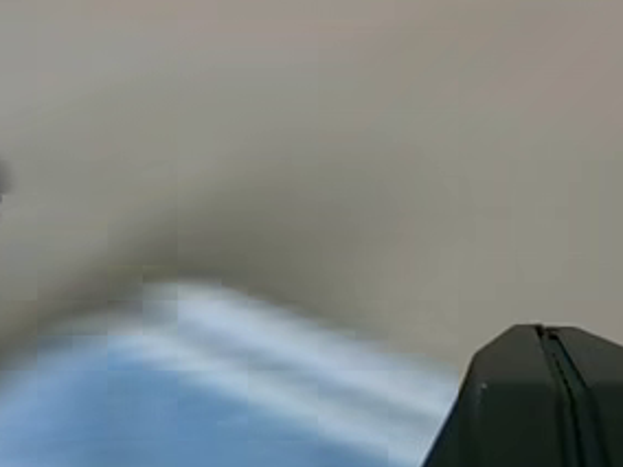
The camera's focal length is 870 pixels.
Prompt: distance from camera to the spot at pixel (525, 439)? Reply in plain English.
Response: Roughly 6.8 cm.

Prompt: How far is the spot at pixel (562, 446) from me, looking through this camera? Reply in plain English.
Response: The camera is 6.7 cm from the spot at pixel (562, 446).

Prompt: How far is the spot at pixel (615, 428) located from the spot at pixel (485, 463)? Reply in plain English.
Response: I'd say 1.1 cm.

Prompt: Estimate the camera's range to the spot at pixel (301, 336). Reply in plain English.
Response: It's 21.7 cm away.

